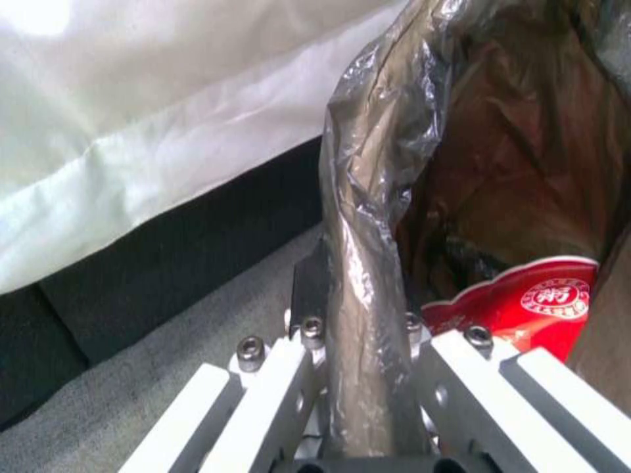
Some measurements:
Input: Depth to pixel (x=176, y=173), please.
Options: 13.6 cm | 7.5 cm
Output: 13.6 cm
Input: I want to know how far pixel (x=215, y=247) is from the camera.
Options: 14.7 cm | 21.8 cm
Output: 21.8 cm
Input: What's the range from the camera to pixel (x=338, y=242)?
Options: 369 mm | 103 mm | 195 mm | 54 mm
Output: 103 mm
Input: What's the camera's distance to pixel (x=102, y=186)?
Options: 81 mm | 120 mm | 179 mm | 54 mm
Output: 120 mm
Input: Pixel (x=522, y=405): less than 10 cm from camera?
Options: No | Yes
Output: Yes
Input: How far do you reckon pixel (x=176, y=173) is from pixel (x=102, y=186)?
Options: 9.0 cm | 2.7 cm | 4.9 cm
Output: 2.7 cm
